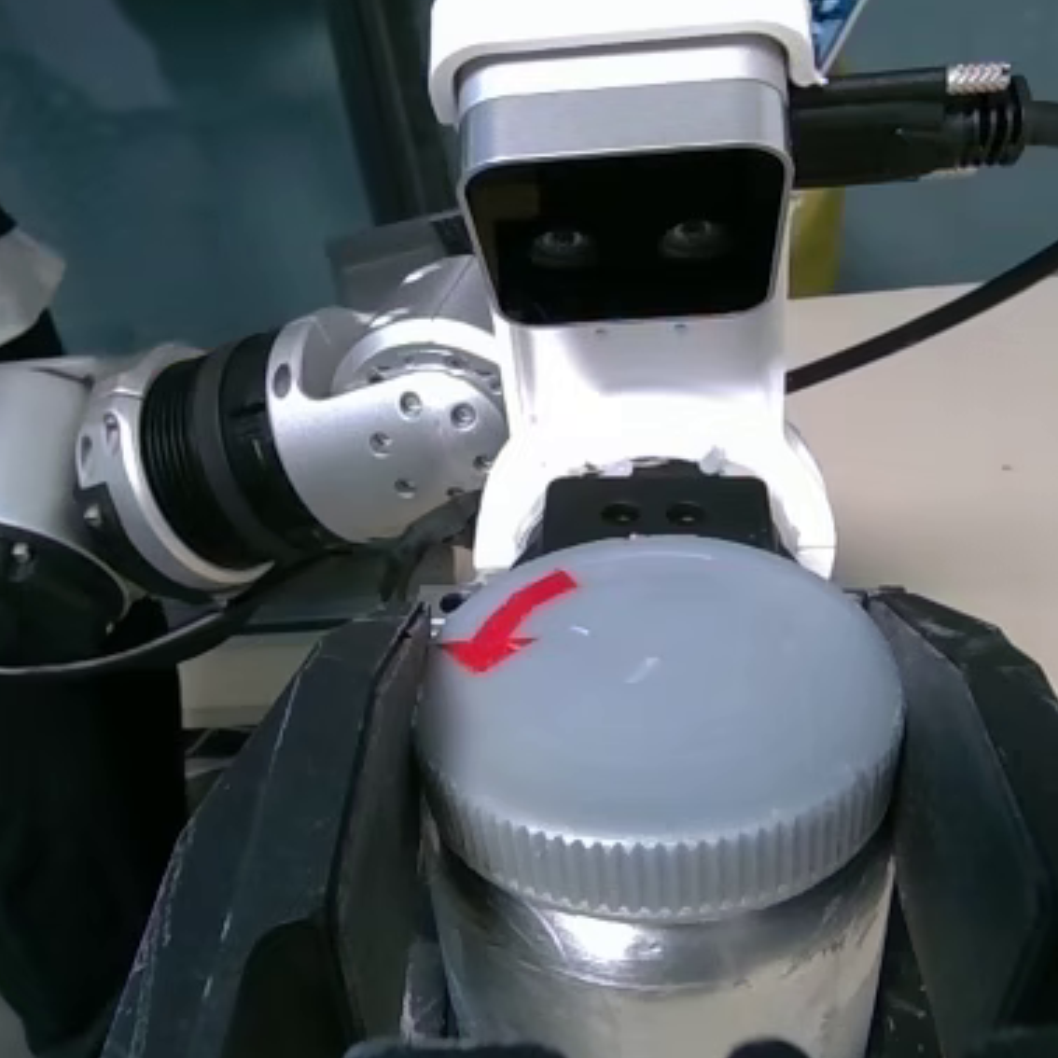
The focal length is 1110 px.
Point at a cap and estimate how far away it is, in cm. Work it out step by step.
Position in the image: (661, 698)
Endpoints: (422, 702), (897, 755)
Size in the image = sqrt((897 - 422)^2 + (755 - 702)^2) = 478 px
True size ≈ 4.9 cm
Depth = focal length * true size / size in the image = 1110 * 4.9 / 478 = 11.4 cm
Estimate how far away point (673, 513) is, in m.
0.174
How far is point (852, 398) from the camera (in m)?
0.562
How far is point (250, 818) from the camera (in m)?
0.092
